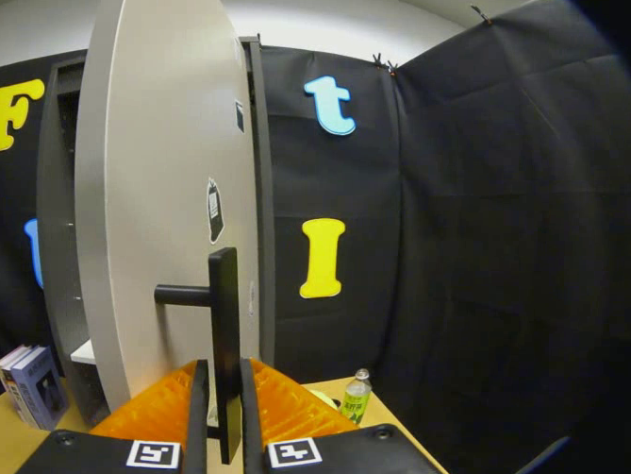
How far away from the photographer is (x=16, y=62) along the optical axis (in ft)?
1.78

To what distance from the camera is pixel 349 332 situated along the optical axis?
3.741 ft

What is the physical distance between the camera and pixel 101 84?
9.0 cm

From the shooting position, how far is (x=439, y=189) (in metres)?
1.05

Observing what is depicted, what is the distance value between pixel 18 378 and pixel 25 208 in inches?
23.95

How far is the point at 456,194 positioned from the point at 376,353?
2.492 feet

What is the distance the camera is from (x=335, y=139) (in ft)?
3.54

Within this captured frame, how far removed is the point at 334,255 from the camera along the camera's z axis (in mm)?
1097

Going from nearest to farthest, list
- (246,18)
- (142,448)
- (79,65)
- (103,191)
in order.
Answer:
1. (142,448)
2. (103,191)
3. (79,65)
4. (246,18)

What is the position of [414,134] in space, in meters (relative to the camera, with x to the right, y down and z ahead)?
(0.417, -0.446, 1.131)

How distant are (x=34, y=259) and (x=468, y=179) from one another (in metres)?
1.42

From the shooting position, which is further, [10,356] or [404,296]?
[404,296]

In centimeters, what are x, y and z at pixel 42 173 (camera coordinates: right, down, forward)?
(-45.0, -12.8, 36.2)

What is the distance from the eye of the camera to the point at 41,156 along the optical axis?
1.164ft

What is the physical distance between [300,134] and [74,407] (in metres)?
1.23

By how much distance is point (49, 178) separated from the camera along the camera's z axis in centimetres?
38.4

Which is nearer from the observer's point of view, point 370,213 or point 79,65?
point 79,65

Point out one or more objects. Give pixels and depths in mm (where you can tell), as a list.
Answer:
- black bar handle (224, 322)
- white shelf (83, 352): 425 mm
- small green bottle (357, 397): 616 mm
- shoe cabinet (57, 256): 410 mm
